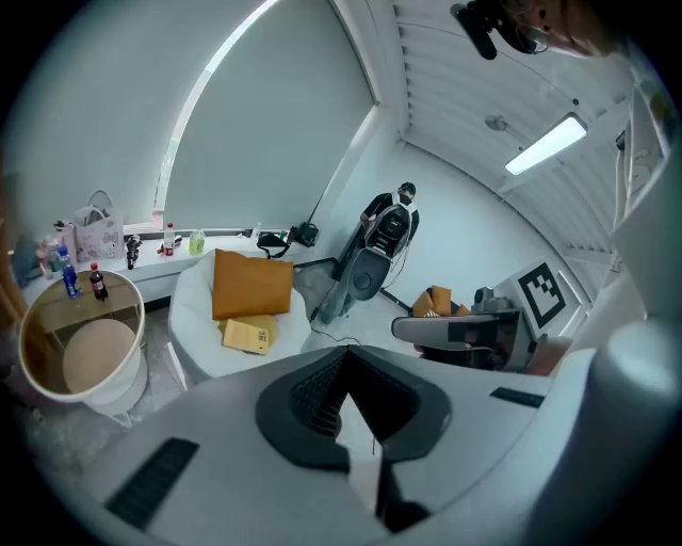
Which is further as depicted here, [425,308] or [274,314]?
[425,308]

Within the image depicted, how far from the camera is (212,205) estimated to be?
0.903 meters

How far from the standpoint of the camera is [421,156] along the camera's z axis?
224.6cm

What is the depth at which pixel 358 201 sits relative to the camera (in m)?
2.541

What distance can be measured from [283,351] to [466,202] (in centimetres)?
319.2

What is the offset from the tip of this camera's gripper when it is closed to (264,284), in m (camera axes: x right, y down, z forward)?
(-0.481, 0.024, 0.804)

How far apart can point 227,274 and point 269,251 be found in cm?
74.7

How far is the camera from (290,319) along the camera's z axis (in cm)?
104.6

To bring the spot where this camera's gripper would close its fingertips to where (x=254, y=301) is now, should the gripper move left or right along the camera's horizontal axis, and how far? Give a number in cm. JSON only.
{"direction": "left", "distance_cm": 53.0}

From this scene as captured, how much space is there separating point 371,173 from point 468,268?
2.297m

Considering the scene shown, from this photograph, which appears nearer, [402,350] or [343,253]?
[402,350]

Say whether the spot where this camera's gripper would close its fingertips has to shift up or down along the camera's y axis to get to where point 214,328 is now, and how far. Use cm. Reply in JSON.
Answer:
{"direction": "down", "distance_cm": 25.0}

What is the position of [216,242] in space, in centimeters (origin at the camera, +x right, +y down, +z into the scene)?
(-100.7, -23.0, 108.2)

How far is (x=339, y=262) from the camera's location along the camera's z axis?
2.662 meters

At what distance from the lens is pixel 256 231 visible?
1324 millimetres

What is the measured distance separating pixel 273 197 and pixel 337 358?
160.7cm

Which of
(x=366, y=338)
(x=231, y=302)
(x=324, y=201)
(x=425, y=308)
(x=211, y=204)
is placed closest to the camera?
(x=231, y=302)

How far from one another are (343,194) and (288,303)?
1.630 meters

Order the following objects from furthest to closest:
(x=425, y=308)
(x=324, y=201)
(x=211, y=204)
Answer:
1. (x=425, y=308)
2. (x=324, y=201)
3. (x=211, y=204)

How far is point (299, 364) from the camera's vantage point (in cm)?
8.0

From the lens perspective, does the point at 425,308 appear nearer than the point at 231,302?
No

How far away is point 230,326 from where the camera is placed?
0.718m

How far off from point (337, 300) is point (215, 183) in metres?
1.411

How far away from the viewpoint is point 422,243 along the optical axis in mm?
2593

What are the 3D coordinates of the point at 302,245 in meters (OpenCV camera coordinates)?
(-0.531, -0.332, 2.034)

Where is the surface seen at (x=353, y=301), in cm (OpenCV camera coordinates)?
(11.2, 33.1, 175.0)

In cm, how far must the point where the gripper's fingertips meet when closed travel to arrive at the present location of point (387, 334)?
211.2
